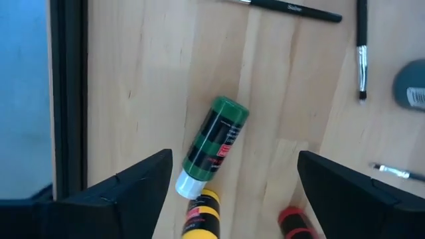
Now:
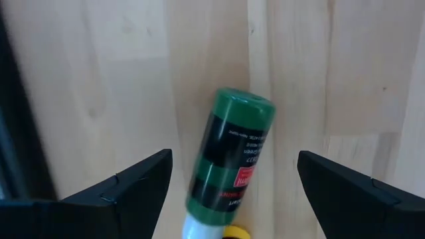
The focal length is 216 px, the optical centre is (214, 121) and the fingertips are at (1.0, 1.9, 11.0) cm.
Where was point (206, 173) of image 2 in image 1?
[201, 144]
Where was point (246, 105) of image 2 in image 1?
[233, 108]
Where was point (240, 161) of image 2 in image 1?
[223, 140]
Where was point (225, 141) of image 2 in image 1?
[217, 126]
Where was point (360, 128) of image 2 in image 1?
[298, 137]
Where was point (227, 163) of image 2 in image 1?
[215, 140]
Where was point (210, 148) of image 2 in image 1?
[207, 129]
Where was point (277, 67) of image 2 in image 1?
[255, 89]
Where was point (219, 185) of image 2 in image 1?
[207, 152]
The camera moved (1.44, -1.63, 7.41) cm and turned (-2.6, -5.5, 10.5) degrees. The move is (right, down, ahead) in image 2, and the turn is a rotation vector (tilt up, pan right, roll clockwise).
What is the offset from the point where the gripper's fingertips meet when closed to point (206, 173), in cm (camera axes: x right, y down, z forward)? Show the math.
Match in image 1: (201, 144)
Lens distortion: small
Corrected for the turn = (201, 144) rotated by (2.6, 5.5, -10.5) degrees = (225, 134)
Parallax in y = 134 - 173 = -39 px
Pixels from centre = 134 - 121 = 13 px
Depth = (focal length * move down - pixels from centre * move ahead) / parallax = (216 * (-1.63) - 13 * 7.41) / (-39) = (-352.08 - 96.33) / (-39) = -448.41 / (-39) = 11.5 cm
Right of the camera = (x - centre x) * depth / focal length = (206 - 214) * 11.5 / 216 = -0.4 cm
Down from the camera = (y - centre y) * depth / focal length = (173 - 121) * 11.5 / 216 = 2.8 cm
Offset = (right, down, depth) - fingertips = (-0.4, 2.8, 11.5) - (1.0, 1.9, 11.0) = (-1.4, 0.9, 0.5) cm
Would closing now pinch that exact spot? yes
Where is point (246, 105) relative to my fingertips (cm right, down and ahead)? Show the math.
Match in image 1: (233, 108)
Lens distortion: small, but the parallax is too slight for a reliable depth
Depth by eye ~ 10.6 cm
Right of the camera = (x - centre x) * depth / focal length = (246 - 214) * 10.6 / 216 = 1.6 cm
Down from the camera = (y - centre y) * depth / focal length = (105 - 121) * 10.6 / 216 = -0.8 cm
Offset = (right, down, depth) - fingertips = (1.6, -0.8, 10.6) - (1.0, 1.9, 11.0) = (0.6, -2.7, -0.4) cm
Would closing now pinch that exact spot? no
